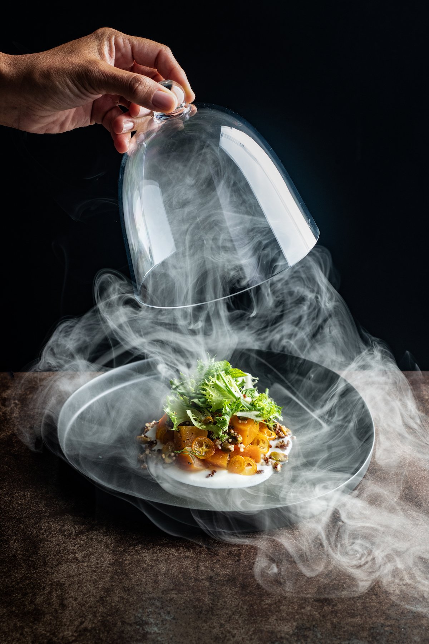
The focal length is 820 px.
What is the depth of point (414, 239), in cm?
100.2
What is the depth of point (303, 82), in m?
0.926
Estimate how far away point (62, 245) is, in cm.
101.8
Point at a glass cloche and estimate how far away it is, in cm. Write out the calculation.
Pixel: (206, 208)
Endpoints: (164, 82), (237, 293)
Apparent size = √((237 − 164)² + (293 − 82)²) = 223 px
Actual size ≈ 15.8 cm
Depth = focal length × actual size ÷ apparent size = 820 × 15.8 ÷ 223 = 58.1 cm
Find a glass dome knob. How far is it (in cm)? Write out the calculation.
Pixel: (179, 98)
Endpoints: (169, 118), (177, 82)
Apparent size = √((177 − 169)² + (118 − 82)²) = 37 px
Actual size ≈ 2.6 cm
Depth = focal length × actual size ÷ apparent size = 820 × 2.6 ÷ 37 = 57.6 cm
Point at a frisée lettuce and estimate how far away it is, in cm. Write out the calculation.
Pixel: (218, 399)
Endpoints: (168, 396), (281, 409)
Apparent size = √((281 − 168)² + (409 − 396)²) = 114 px
Actual size ≈ 10.7 cm
Depth = focal length × actual size ÷ apparent size = 820 × 10.7 ÷ 114 = 77.0 cm
